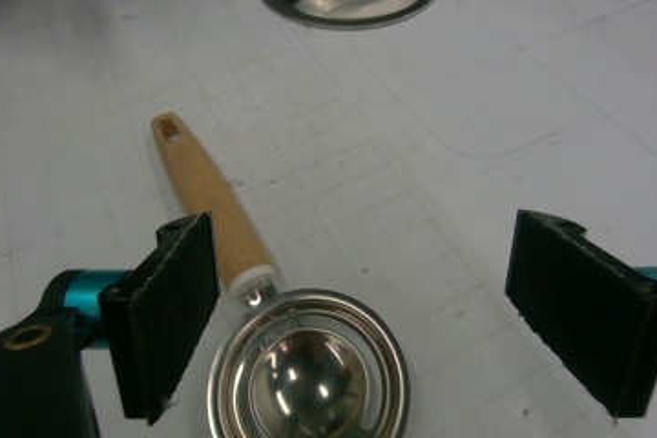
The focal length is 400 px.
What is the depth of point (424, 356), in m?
0.16
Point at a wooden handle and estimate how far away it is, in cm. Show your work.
Pixel: (203, 192)
Opposite edges: (188, 213), (230, 190)
Size in the image = sqrt((230 - 188)**2 + (213 - 190)**2) = 48 px
True size ~ 2.2 cm
Distance = focal length * true size / size in the image = 400 * 2.2 / 48 = 18.3 cm
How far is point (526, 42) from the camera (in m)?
0.27
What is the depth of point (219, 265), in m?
0.17
